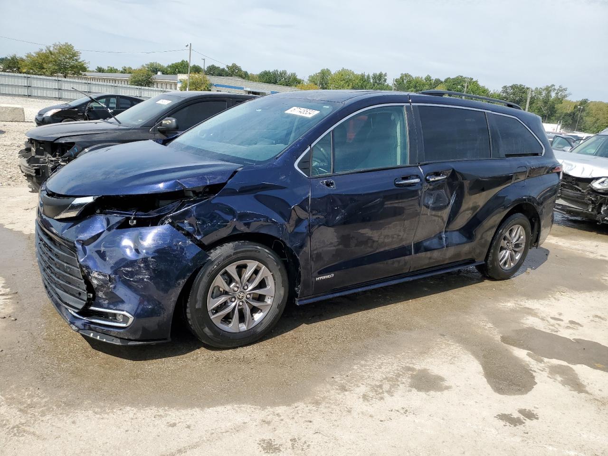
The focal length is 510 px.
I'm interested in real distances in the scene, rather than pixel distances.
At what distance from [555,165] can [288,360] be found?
4.14 m

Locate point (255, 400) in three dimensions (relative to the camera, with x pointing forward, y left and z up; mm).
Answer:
(3117, 300, -1060)

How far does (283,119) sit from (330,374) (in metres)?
2.12

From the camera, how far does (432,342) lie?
4.14 m

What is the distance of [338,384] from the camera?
3.39m

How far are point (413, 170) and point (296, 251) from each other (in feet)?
4.58

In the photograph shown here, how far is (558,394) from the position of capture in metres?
3.52

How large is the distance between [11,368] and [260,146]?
231 centimetres

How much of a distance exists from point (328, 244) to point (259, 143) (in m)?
1.00

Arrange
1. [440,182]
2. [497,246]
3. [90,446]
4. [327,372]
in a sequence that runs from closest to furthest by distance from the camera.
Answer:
1. [90,446]
2. [327,372]
3. [440,182]
4. [497,246]

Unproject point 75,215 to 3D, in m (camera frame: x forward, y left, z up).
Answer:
(3.30, 1.49, 0.08)

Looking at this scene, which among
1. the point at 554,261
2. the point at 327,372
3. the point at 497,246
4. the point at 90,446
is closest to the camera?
the point at 90,446

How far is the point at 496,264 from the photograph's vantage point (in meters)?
5.57

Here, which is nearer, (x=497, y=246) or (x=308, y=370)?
(x=308, y=370)

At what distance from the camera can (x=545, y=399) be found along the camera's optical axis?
11.2ft

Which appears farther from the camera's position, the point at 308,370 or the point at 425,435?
the point at 308,370

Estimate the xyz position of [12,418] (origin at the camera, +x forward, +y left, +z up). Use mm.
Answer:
(2762, 1589, -1038)

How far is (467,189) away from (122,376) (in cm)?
344

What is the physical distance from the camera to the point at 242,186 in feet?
11.5

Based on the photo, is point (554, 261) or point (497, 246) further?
point (554, 261)

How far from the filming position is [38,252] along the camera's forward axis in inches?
148

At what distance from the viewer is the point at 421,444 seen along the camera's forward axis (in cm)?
284

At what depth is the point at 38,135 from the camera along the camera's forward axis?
667cm
